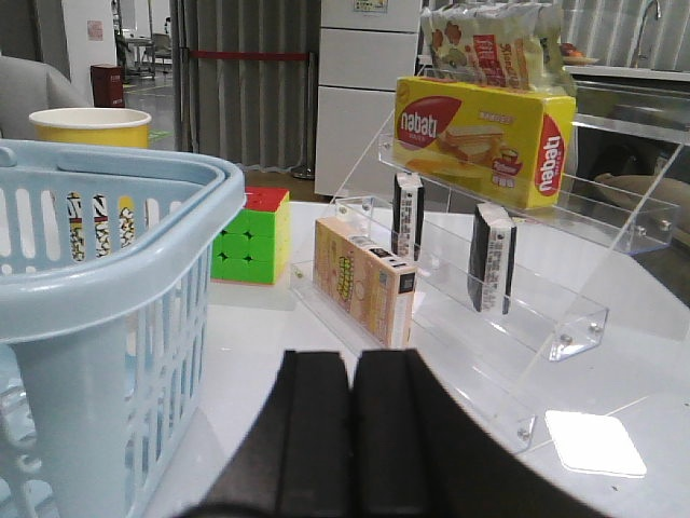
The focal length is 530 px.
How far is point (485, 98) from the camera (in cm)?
45.9
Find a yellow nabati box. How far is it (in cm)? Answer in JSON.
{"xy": [480, 135], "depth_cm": 47.1}
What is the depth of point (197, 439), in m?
0.379
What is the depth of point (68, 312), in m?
0.188
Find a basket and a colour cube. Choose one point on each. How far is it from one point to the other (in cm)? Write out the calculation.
Basket: pixel (119, 291), depth ≈ 19.9 cm
Colour cube: pixel (249, 234), depth ≈ 58.8 cm
Difference across the image ≈ 3.6 cm
Depth difference = 58.8 - 19.9 = 38.9 cm
Distance = √(difference across the image² + depth difference²) = √(3.6² + 38.9²) = 39.1 cm
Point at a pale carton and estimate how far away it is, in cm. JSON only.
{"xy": [362, 277], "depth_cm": 50.3}
